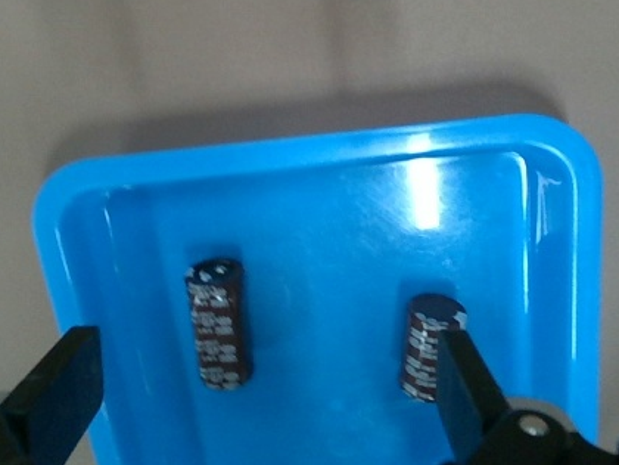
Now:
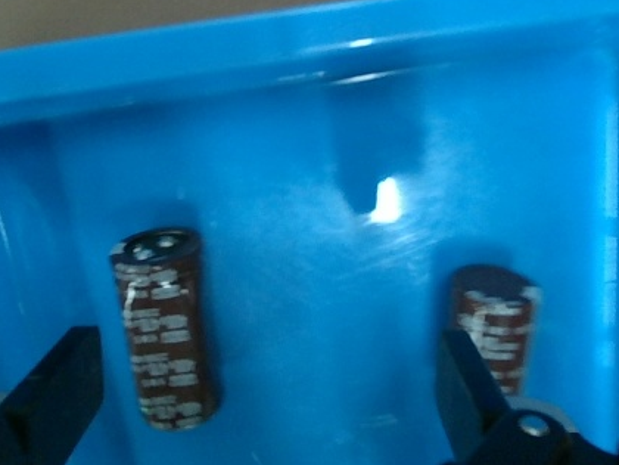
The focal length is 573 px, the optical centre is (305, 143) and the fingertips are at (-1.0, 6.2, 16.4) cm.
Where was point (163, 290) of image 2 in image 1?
[217, 301]
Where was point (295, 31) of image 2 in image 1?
[310, 149]
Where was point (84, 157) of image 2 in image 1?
[169, 211]
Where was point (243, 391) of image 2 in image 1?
[267, 368]
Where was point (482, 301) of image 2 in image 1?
[425, 320]
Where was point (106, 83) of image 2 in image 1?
[189, 178]
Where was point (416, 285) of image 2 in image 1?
[387, 305]
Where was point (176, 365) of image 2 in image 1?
[223, 348]
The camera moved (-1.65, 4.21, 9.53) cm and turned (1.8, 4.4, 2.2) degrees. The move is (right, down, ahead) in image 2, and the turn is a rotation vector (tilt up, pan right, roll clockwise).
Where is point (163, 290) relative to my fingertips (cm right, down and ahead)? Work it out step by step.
Match in image 1: (217, 301)
Lens distortion: small
With the camera's turn undone = (217, 301) rotated by (-1.8, -4.4, -2.2) degrees = (177, 327)
Parallax in y = 327 − 290 = 37 px
Pixels from centre = 327 − 143 = 184 px
Depth = (focal length × move down − pixels from centre × move ahead) ÷ parallax = (573 × 4.21 − 184 × 9.53) ÷ 37 = (2412.33 − 1753.52) ÷ 37 = 658.81 ÷ 37 = 17.8 cm
Right of the camera = (x − centre x) × depth ÷ focal length = (163 − 305) × 17.8 ÷ 573 = -4.4 cm
Down from the camera = (y − centre y) × depth ÷ focal length = (290 − 143) × 17.8 ÷ 573 = 4.6 cm
From the fingertips = (right, down, depth) − fingertips = (-4.4, 4.6, 17.8) − (-1.0, 6.2, 16.4) = (-3.4, -1.6, 1.4) cm
If I closed now, would that point be between the fingertips? no
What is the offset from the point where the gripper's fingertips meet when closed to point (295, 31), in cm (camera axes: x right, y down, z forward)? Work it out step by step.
Match in image 1: (310, 149)
Lens distortion: small
With the camera's turn undone = (310, 149) rotated by (-1.8, -4.4, -2.2) degrees = (267, 168)
Parallax in y = 168 − 31 = 137 px
Pixels from centre = 168 − 143 = 25 px
Depth = (focal length × move down − pixels from centre × move ahead) ÷ parallax = (573 × 4.21 − 25 × 9.53) ÷ 137 = (2412.33 − 238.25) ÷ 137 = 2174.08 ÷ 137 = 15.9 cm
Right of the camera = (x − centre x) × depth ÷ focal length = (295 − 305) × 15.9 ÷ 573 = -0.3 cm
Down from the camera = (y − centre y) × depth ÷ focal length = (31 − 143) × 15.9 ÷ 573 = -3.1 cm
From the fingertips = (right, down, depth) − fingertips = (-0.3, -3.1, 15.9) − (-1.0, 6.2, 16.4) = (0.7, -9.3, -0.5) cm
If I closed now, would that point be between the fingertips? no
